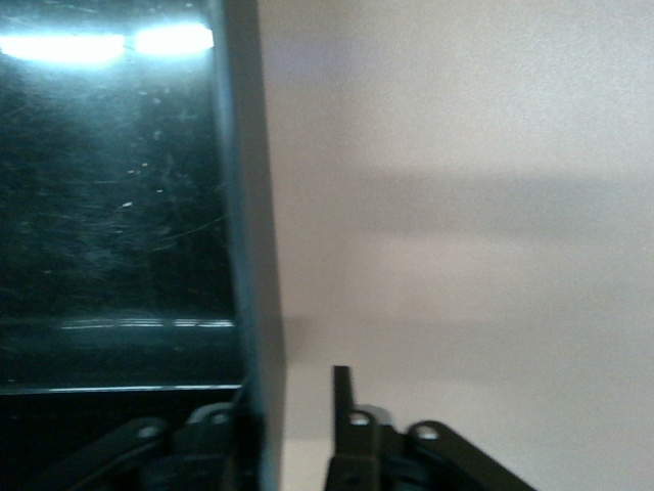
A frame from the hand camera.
<question>Tell me the distance from the camera to the black wall near 245,204. (Unit: centimetres) Roughly is fine.</question>
<answer>13 cm.</answer>
<question>Tell me the distance from the camera to the spot at 358,373. (Unit: centimetres) Roughly is fine.</question>
<answer>22 cm.</answer>
<question>Tell me the distance from the camera to the spot at 113,73. (Unit: centimetres) Roughly is fine.</question>
<answer>16 cm.</answer>
<question>Tell me the distance from the camera to the spot at 549,322. (Unit: centimetres) Roughly is fine.</question>
<answer>21 cm.</answer>
<question>Tell me the distance from the camera to the spot at 99,161. (Unit: centimetres) Roughly is fine.</question>
<answer>17 cm.</answer>
<question>Tell me the distance from the camera to the spot at 619,467. (Unit: centimetres) Roughly is fine.</question>
<answer>24 cm.</answer>
<question>So how far away from us is the spot at 221,363 in this picture? (Unit: centimetres) Roughly is fine.</question>
<answer>21 cm.</answer>
